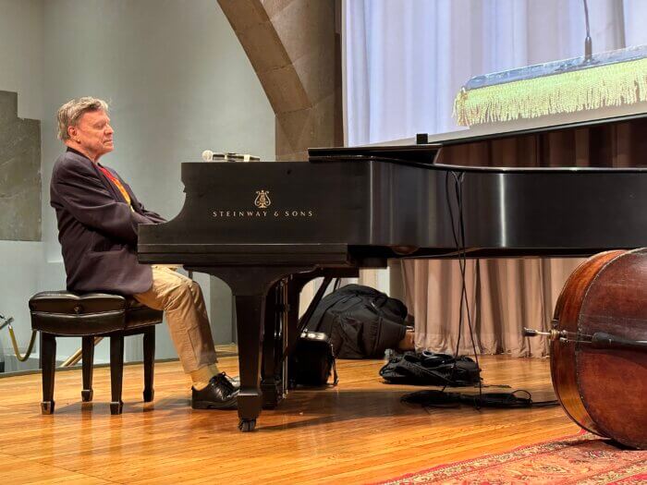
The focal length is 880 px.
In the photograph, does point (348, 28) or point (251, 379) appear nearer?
point (251, 379)

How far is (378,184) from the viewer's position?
9.27 ft

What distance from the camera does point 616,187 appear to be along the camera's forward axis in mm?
3270

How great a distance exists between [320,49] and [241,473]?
15.9 feet

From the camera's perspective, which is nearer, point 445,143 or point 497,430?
point 497,430

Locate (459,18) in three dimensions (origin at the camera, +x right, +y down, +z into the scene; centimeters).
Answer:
(87, -143, 562)

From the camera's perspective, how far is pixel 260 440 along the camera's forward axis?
2.73 m

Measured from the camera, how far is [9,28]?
8328 millimetres

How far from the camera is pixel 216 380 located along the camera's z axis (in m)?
3.40

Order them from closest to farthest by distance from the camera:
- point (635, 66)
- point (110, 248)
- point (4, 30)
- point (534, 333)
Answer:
point (534, 333) < point (110, 248) < point (635, 66) < point (4, 30)

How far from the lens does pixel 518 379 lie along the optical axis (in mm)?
4367

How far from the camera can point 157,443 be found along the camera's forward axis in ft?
8.85

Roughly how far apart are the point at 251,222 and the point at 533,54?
2.98m

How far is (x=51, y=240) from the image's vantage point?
27.7 feet

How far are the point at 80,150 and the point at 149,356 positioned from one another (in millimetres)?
916

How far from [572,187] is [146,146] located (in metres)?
5.37

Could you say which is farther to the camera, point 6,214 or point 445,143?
point 6,214

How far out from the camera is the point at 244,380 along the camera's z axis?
2.88m

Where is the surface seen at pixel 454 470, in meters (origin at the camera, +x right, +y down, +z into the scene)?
(0.32, 0.55, 2.13)

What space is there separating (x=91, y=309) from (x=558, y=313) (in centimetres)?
170

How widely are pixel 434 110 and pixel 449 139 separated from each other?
298 millimetres

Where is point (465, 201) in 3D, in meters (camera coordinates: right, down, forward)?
(0.50, -0.14, 3.09)

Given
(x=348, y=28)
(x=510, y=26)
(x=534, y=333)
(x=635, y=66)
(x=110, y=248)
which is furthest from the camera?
(x=348, y=28)
